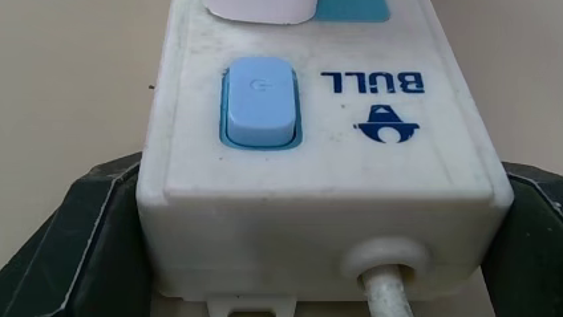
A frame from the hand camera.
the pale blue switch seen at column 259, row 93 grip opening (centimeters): 1.0
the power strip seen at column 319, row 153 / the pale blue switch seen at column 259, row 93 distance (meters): 0.013
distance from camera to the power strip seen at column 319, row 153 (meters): 0.078
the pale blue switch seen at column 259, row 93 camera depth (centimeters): 8.1
